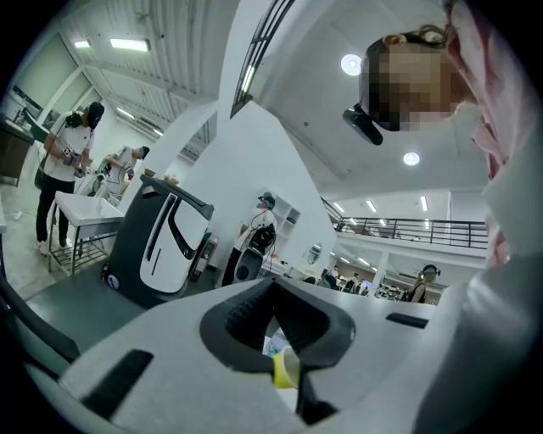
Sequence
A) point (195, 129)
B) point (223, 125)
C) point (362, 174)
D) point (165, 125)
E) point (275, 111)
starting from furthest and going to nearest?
point (362, 174) > point (275, 111) > point (165, 125) > point (223, 125) > point (195, 129)

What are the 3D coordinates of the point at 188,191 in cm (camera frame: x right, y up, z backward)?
(-143.3, 42.8, -198.2)

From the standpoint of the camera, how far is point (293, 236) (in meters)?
2.789

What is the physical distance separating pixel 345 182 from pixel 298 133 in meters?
3.627

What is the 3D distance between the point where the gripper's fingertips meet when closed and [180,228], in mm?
1009

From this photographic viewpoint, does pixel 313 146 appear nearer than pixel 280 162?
No

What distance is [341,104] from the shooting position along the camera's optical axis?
319.9cm

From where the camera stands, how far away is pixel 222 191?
2.205 metres

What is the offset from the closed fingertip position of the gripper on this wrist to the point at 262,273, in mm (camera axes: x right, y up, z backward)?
(-194, -1172, -2464)

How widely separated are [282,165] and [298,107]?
3.589m

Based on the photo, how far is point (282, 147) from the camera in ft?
8.882

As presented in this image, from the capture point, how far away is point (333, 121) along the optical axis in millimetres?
3955

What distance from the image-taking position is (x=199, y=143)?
3086 mm

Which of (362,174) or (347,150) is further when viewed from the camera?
(362,174)

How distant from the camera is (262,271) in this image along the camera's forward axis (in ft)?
8.436

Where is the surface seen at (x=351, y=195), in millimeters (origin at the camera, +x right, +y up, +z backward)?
(4202, 1069, -6030)

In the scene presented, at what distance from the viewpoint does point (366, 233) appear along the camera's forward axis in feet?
16.432

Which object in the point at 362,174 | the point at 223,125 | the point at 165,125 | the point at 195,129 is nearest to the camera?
the point at 195,129

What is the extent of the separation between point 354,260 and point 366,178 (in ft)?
14.762

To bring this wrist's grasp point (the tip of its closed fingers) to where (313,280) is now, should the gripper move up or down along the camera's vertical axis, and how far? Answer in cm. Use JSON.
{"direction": "down", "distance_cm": 90.0}

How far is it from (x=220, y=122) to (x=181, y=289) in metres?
2.528

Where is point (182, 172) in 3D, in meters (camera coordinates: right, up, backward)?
(-3.203, 1.571, -3.974)

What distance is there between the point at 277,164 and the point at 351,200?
6048mm

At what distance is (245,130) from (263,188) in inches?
53.03

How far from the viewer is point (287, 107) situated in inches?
169.87

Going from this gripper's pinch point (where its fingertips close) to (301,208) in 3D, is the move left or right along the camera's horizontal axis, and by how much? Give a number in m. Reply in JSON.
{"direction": "right", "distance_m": 0.683}

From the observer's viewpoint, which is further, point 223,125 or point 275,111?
point 275,111
